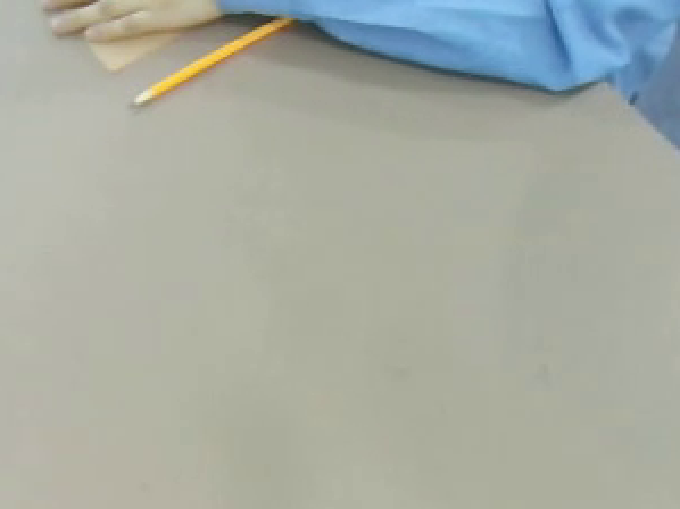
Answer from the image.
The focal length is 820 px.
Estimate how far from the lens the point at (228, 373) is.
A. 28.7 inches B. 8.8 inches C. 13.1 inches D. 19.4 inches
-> D. 19.4 inches
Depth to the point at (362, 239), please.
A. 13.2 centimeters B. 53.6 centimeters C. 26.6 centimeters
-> B. 53.6 centimeters
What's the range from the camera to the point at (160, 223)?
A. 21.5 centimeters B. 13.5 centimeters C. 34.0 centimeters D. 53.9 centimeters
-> D. 53.9 centimeters
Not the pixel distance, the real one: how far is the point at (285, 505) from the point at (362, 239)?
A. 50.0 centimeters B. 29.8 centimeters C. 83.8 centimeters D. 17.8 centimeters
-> D. 17.8 centimeters
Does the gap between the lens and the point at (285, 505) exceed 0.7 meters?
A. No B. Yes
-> A. No
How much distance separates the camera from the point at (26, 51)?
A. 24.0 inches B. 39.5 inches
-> A. 24.0 inches
